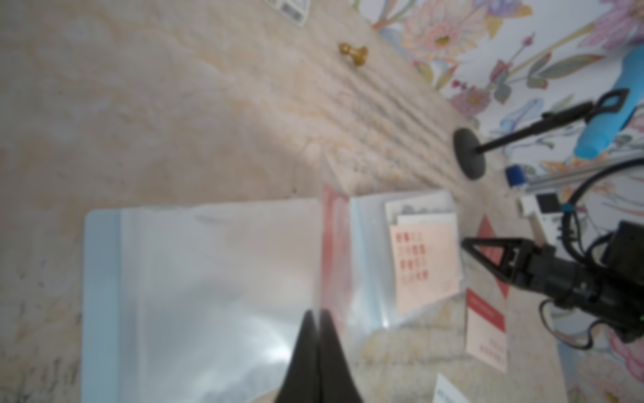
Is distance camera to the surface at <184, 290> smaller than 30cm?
Yes
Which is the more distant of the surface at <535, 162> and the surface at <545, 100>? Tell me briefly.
the surface at <535, 162>
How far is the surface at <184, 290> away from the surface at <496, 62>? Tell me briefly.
Estimated: 59.1cm.
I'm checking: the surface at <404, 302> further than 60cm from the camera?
No
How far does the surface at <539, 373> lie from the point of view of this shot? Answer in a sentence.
I'd estimate 47.9cm.
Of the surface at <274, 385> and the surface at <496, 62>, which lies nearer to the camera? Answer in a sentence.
That's the surface at <274, 385>.
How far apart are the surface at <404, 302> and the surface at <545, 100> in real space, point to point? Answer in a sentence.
The distance is about 54.7cm.
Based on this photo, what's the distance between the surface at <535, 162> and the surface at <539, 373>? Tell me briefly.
Close to 52.7cm.
